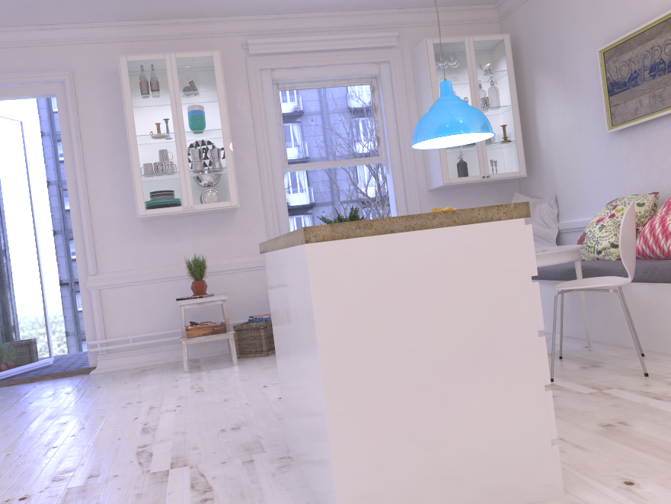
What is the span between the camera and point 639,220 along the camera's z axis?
4497 millimetres

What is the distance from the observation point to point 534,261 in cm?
192

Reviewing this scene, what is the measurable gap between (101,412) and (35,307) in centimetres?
295

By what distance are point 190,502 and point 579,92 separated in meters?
4.54

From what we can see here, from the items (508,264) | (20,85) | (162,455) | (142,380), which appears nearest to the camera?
(508,264)

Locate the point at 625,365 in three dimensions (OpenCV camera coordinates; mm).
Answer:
(1503, 588, 3501)

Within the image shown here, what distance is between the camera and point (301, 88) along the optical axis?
628 centimetres

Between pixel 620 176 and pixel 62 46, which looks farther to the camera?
pixel 62 46

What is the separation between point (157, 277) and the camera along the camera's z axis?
580 cm

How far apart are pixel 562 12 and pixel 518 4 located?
738 mm

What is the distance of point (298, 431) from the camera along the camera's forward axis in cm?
237

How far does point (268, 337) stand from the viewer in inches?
217

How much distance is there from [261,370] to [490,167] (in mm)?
2816

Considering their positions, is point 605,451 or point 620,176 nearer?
point 605,451

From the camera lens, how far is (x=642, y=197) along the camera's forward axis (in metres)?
4.54

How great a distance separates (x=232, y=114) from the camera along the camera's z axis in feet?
19.7

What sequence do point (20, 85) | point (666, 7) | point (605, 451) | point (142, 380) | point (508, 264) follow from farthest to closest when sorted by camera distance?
point (20, 85) > point (142, 380) > point (666, 7) > point (605, 451) > point (508, 264)

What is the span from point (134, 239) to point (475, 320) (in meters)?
4.46

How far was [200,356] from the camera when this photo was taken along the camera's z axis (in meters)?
5.82

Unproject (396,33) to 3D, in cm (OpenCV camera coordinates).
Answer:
(56, -200, 621)

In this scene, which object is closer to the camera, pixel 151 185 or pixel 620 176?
pixel 620 176

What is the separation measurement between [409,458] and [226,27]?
5.02 metres

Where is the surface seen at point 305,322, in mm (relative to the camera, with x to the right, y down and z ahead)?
(-88, 204, 1941)
